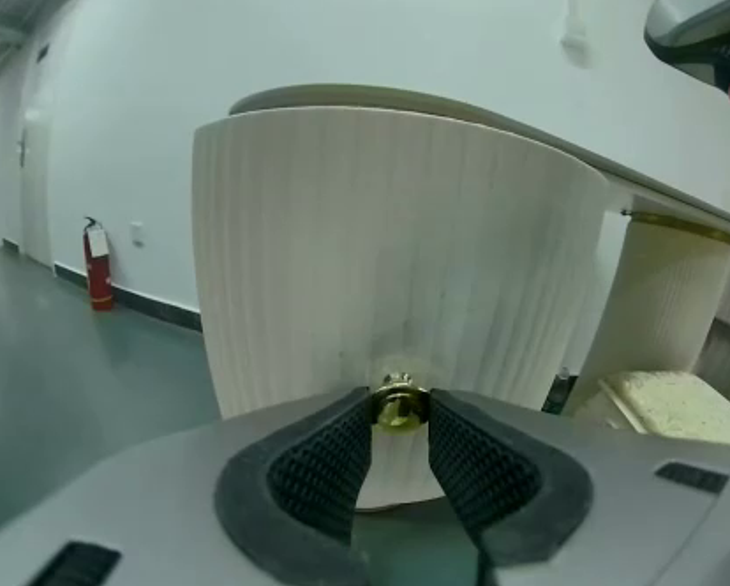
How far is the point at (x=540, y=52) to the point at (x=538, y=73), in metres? 0.083
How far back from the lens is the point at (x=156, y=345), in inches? 41.9
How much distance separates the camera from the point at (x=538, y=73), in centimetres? 56.7
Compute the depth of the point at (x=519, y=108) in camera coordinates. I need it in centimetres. 62.4
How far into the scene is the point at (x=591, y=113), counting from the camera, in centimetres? 56.9
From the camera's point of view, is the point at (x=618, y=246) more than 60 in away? no
